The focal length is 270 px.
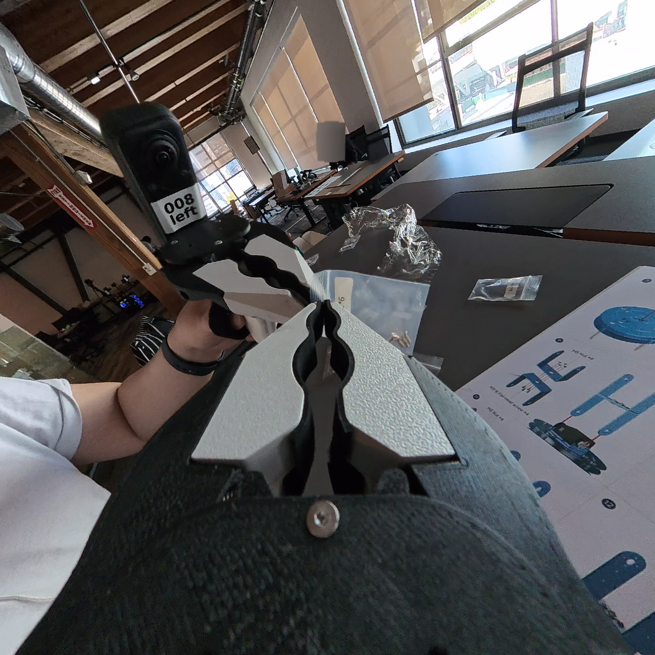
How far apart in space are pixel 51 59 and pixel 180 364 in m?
4.72

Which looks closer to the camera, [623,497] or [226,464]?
[226,464]

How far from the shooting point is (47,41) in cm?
281.9

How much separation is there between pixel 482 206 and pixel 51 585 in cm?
68.0

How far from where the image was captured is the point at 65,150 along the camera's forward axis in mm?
3863

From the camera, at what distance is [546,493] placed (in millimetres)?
165

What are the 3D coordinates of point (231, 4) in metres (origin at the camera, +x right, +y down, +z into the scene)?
(-1.430, -4.813, 4.092)

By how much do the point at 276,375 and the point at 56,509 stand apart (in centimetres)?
32.0

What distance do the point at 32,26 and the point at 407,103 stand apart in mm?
4294

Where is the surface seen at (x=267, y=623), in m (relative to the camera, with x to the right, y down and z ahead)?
(-0.009, 0.042, 0.039)

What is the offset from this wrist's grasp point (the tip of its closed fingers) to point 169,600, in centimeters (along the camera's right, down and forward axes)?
(-2.2, 5.4, -11.2)

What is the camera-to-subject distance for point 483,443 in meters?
0.07

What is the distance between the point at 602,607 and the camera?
12.4 centimetres

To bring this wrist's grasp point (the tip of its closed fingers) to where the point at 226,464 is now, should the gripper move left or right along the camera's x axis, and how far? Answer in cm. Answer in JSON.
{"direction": "left", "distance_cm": 2.2}

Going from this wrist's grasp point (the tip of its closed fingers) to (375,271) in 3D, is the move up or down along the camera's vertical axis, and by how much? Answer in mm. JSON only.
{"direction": "up", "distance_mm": 78}

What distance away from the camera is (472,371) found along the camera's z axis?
25.2 centimetres

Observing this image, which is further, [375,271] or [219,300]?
[375,271]

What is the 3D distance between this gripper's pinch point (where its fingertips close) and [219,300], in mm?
69

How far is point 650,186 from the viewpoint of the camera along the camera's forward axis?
310 millimetres

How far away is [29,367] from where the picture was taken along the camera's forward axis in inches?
111.19

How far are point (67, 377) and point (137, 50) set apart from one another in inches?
167.61

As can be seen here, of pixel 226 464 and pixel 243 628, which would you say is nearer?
pixel 243 628

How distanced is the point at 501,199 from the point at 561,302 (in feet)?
0.90

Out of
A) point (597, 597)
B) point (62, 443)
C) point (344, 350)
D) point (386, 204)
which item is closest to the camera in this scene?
point (344, 350)

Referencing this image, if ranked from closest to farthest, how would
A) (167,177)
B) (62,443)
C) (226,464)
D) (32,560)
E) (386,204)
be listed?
(226,464) < (167,177) < (32,560) < (62,443) < (386,204)

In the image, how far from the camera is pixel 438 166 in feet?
6.86

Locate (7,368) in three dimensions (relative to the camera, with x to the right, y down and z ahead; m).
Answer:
(-3.058, 0.396, 2.625)
